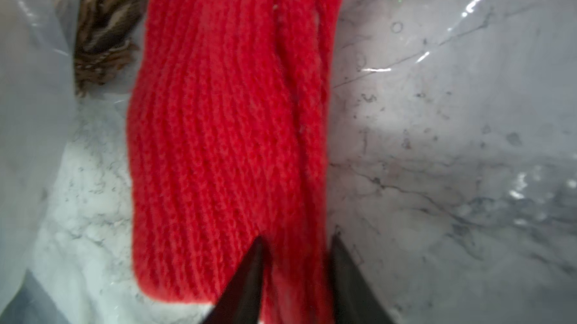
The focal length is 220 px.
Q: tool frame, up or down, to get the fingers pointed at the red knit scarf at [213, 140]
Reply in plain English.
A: To aim directly at the red knit scarf at [213, 140], the end effector must shift, in its own frame, up.
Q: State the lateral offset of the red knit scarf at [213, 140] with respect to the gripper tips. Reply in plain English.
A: Seen from the wrist camera, the red knit scarf at [213, 140] is offset from the fingertips by 4.5 centimetres left.
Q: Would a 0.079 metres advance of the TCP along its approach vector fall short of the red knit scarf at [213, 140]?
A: no
